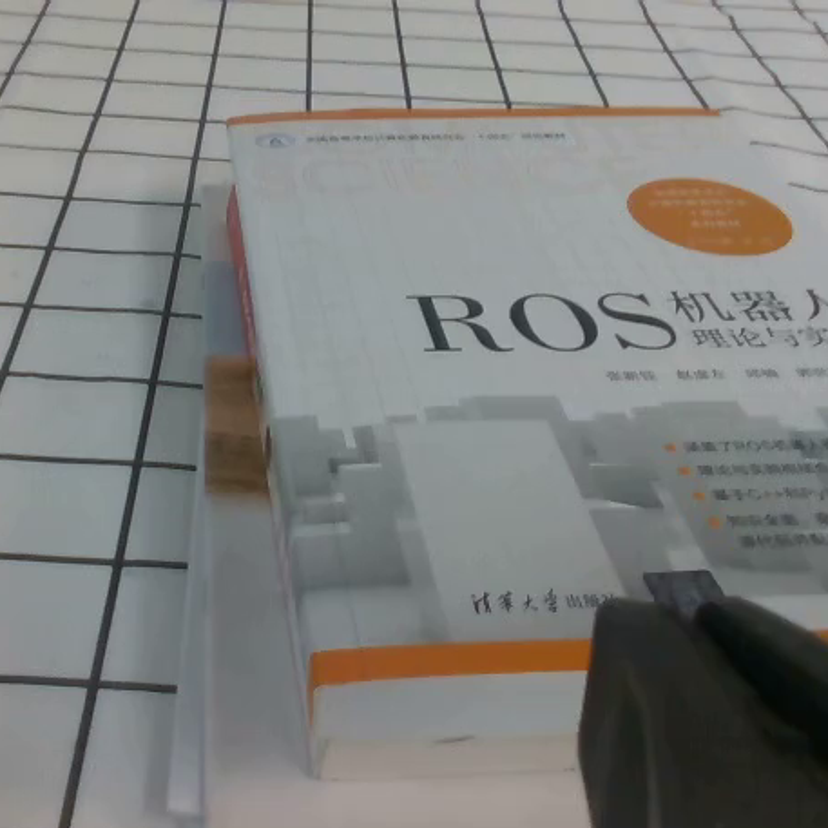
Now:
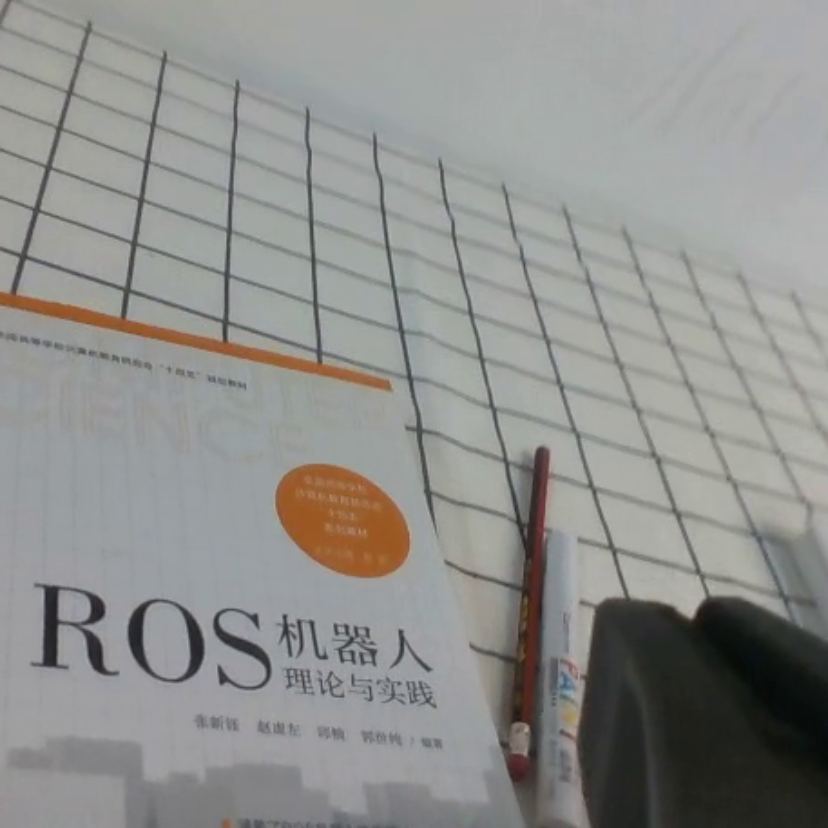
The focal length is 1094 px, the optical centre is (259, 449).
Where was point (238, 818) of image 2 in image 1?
[682, 441]
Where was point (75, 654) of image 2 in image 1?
[465, 340]
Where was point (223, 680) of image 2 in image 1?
[626, 344]
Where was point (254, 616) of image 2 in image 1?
[641, 296]
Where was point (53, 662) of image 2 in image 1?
[445, 347]
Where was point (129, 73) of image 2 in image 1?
out of view
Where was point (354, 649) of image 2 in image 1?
[762, 309]
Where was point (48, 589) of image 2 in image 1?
[421, 299]
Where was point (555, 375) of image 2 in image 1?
out of view
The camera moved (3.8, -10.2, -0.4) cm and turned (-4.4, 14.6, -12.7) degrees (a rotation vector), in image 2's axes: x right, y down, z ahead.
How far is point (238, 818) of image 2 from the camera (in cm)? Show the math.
In image 1: (682, 441)
Lens distortion: small
Corrected for the turn = (682, 441) rotated by (4.4, -14.6, 12.7) degrees = (388, 418)
Shift in y = 418 - 818 = -400 px
Pixels from centre = 418 - 449 = -31 px
Depth = (focal length · move down - pixels from centre · move ahead) / shift = (1094 · (-10.2) - (-31) · (-0.4)) / (-400) = (-11158.8 - 12.4) / (-400) = -11171.2 / (-400) = 27.9 cm
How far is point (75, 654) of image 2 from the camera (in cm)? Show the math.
In image 1: (465, 340)
Lens distortion: small
Corrected for the turn = (465, 340) rotated by (4.4, -14.6, 12.7) degrees = (214, 274)
Shift in y = 274 - 654 = -380 px
Pixels from centre = 274 - 449 = -175 px
Depth = (focal length · move down - pixels from centre · move ahead) / shift = (1094 · (-10.2) - (-175) · (-0.4)) / (-380) = (-11158.8 - 70) / (-380) = -11228.8 / (-380) = 29.5 cm
